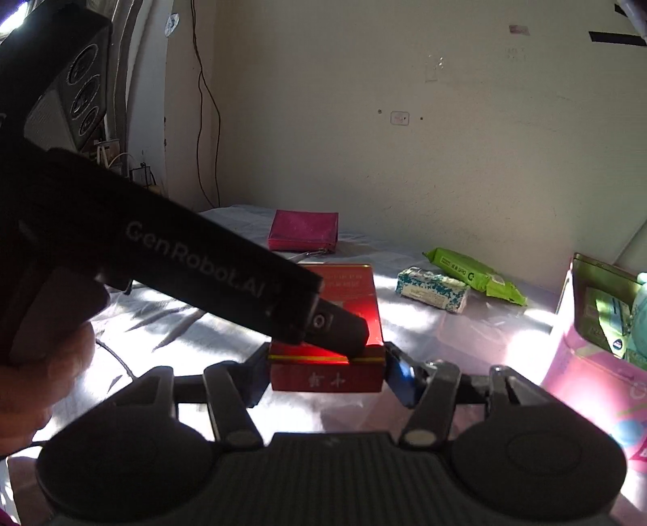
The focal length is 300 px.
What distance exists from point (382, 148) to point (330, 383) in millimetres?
471

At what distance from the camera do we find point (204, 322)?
0.878ft

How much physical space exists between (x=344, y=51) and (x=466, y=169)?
0.323 m

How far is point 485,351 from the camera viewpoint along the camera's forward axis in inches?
9.51

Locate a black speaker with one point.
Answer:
(77,93)

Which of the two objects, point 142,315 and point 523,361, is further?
point 142,315

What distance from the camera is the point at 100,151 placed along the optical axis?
68.1cm

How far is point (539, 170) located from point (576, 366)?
334 mm

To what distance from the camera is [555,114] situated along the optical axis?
0.966 ft

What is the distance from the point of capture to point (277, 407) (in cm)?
18.3

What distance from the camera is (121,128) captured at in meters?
0.819

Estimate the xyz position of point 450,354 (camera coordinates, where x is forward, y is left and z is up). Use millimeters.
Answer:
(237, -102, -66)

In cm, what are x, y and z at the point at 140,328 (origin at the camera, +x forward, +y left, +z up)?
(24.7, 18.5, -4.9)

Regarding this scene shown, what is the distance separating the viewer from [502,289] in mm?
325

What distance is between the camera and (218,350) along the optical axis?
9.11 inches

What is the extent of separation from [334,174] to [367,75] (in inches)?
8.13

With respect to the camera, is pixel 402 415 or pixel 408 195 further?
pixel 408 195

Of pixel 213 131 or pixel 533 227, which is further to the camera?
pixel 213 131
